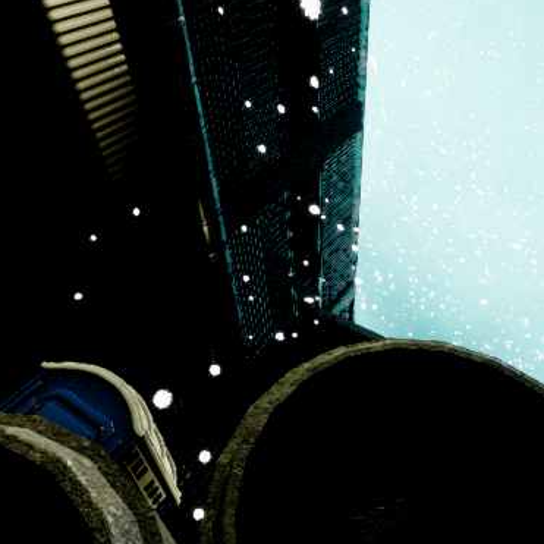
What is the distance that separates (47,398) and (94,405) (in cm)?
48

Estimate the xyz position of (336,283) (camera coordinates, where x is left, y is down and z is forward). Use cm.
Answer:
(-277, 51, 1929)

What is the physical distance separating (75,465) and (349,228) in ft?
56.7

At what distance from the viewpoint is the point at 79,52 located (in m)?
7.46

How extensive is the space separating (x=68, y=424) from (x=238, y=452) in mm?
3002

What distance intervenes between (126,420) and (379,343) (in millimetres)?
3044

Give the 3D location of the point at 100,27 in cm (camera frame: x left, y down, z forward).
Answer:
(260, -378, 757)

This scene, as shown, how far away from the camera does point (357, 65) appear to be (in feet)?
47.0

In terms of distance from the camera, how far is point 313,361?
281cm

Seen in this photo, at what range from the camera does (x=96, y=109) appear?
8005 mm

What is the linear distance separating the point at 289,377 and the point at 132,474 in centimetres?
280

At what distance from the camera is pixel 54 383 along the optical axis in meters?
5.16

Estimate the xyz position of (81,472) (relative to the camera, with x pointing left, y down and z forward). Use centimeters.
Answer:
(64, 68, 166)

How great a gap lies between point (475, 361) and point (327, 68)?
40.0ft

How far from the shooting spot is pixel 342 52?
13371mm

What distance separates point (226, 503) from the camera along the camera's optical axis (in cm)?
214

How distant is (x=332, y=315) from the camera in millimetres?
10285

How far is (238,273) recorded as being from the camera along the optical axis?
43.0 ft
